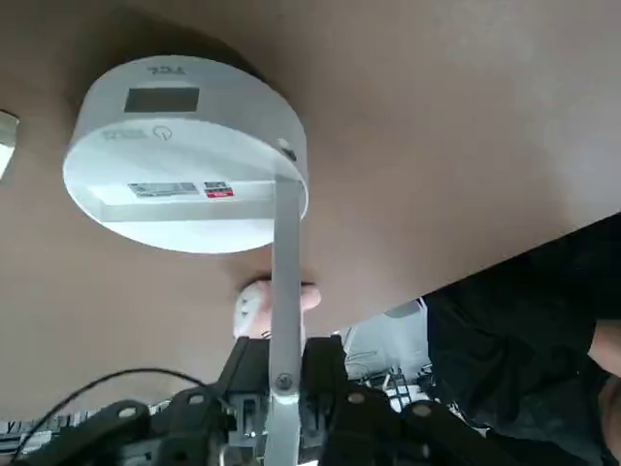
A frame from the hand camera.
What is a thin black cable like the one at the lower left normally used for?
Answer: It is normally used to carry power or data to a piece of equipment.
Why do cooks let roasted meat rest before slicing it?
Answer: Resting helps the meat hold on to its juices when it is cut.
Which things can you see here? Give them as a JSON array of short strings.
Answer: ["white round device", "tan surface", "pink and white object", "black gripper", "light grey bar", "black cable", "person in black clothing"]
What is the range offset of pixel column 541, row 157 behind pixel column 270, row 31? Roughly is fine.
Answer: Around 13 centimetres deeper.
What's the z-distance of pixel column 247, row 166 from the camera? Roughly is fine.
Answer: Approximately 16 centimetres.
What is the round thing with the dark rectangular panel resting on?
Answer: A plain tan surface
